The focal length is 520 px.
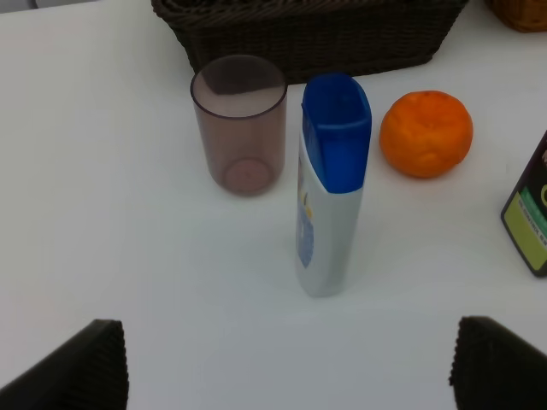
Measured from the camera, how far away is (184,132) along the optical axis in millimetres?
482

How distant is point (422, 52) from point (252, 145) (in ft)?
0.783

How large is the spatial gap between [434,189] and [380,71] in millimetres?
153

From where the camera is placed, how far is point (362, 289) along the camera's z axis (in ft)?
1.274

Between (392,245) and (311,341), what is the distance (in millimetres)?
103

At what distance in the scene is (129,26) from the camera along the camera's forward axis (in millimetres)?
573

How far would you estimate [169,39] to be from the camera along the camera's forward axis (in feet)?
1.835

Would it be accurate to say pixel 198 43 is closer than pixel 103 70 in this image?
Yes

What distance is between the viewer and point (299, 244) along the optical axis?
0.356m

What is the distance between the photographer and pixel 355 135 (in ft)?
0.837

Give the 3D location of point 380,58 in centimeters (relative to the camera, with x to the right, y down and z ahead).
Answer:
(10.6, -14.2, 51.3)

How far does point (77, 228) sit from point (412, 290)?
26.6 centimetres

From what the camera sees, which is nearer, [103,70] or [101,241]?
[101,241]

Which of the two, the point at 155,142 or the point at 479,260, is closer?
the point at 479,260

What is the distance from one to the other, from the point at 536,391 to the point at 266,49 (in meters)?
0.420

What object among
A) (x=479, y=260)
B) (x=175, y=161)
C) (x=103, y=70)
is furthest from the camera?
(x=103, y=70)

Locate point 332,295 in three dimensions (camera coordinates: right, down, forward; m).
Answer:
(0.043, 0.068, 0.383)

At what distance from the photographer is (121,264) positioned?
15.79 inches

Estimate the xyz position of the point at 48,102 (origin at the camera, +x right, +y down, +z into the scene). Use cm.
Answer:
(-21.6, -9.6, 50.4)

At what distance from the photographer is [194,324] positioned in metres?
0.373

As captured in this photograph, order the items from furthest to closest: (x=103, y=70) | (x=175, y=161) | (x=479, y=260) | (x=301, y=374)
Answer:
(x=103, y=70), (x=175, y=161), (x=479, y=260), (x=301, y=374)

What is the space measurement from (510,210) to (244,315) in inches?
8.60

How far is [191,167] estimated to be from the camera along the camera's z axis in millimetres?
457
